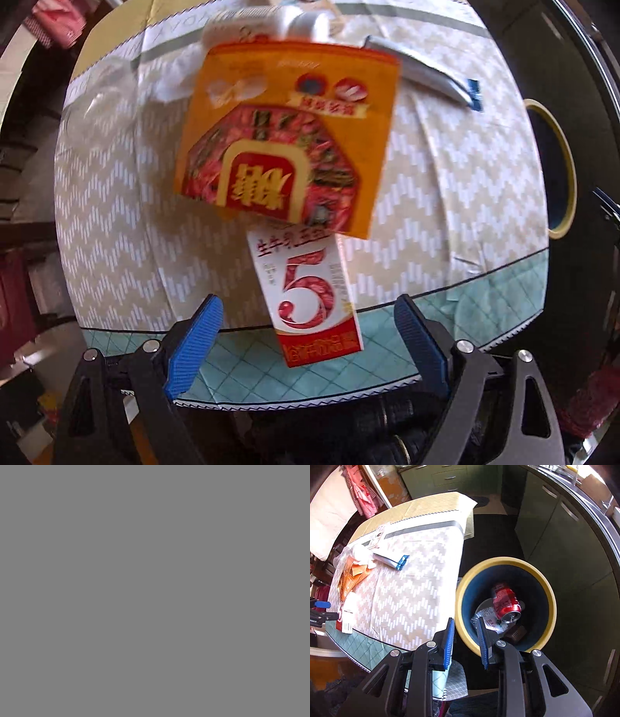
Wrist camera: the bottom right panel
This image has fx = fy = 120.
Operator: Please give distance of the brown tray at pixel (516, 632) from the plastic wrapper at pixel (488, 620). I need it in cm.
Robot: approx. 8.6 cm
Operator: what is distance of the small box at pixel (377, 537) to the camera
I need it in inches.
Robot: approx. 10.4 in
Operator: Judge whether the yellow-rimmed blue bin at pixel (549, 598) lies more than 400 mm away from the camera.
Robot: no
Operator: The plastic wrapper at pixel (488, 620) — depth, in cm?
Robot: approx. 32.1 cm
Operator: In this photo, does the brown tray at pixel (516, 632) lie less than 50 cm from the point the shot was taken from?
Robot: yes
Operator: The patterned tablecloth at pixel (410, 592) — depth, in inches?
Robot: approx. 8.3 in
